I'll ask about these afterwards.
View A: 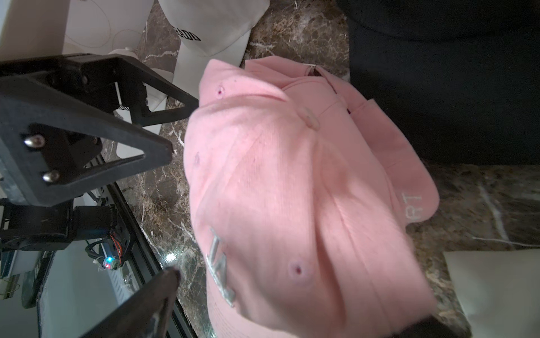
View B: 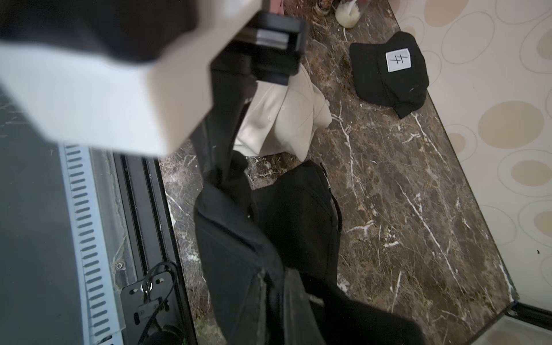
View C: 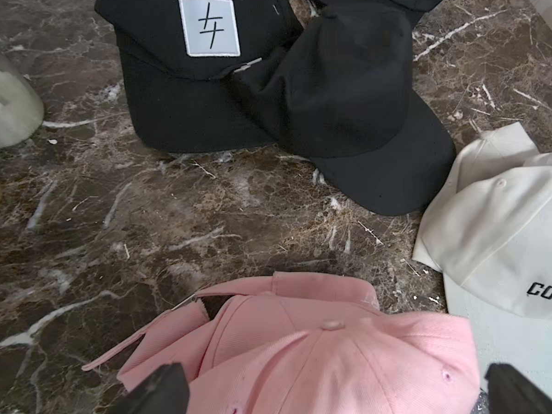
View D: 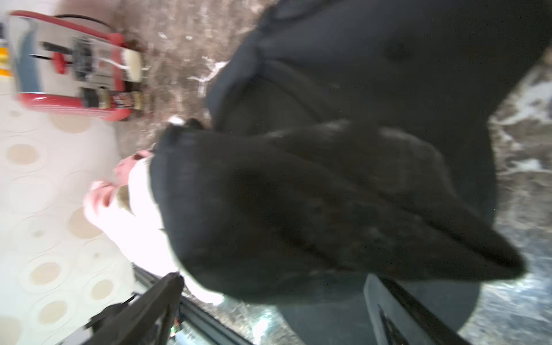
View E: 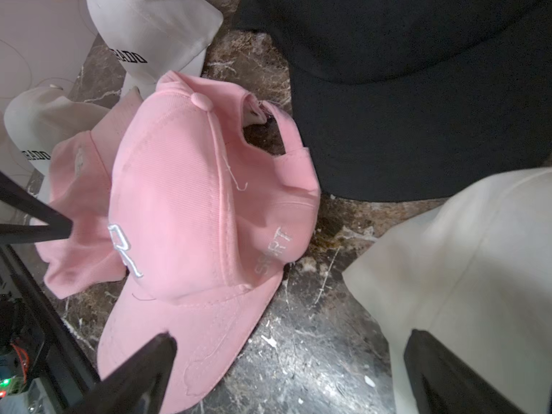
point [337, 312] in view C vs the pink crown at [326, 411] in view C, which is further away Point [337, 312] in view C
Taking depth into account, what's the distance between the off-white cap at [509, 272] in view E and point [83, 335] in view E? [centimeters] ~41.1 cm
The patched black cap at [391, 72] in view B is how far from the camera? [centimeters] ~46.7 cm
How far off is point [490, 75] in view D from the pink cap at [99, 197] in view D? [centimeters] ~50.2 cm
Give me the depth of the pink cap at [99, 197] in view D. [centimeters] ~34.1 cm
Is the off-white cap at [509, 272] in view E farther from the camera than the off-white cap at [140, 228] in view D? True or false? False
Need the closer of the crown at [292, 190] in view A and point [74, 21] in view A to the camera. The crown at [292, 190] in view A
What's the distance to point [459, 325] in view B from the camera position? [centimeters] ~41.7 cm
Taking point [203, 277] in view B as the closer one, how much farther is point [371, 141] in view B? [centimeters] ~14.3 cm
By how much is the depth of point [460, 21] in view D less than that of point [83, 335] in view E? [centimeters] 19.0 cm
